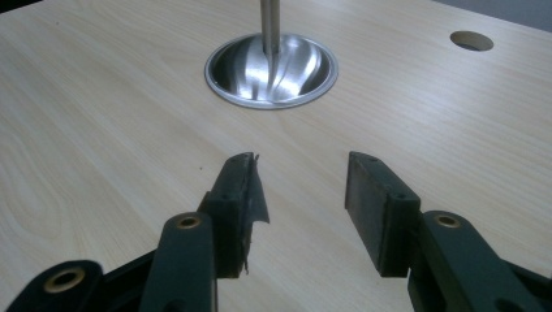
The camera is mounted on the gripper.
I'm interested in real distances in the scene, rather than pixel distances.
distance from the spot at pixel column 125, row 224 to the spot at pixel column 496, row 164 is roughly 296 mm
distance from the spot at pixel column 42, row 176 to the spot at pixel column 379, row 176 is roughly 267 mm
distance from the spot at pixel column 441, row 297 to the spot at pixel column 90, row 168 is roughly 259 mm
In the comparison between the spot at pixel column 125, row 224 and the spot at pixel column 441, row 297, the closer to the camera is the spot at pixel column 441, row 297.
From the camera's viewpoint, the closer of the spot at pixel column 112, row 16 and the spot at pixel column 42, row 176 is the spot at pixel column 42, row 176.
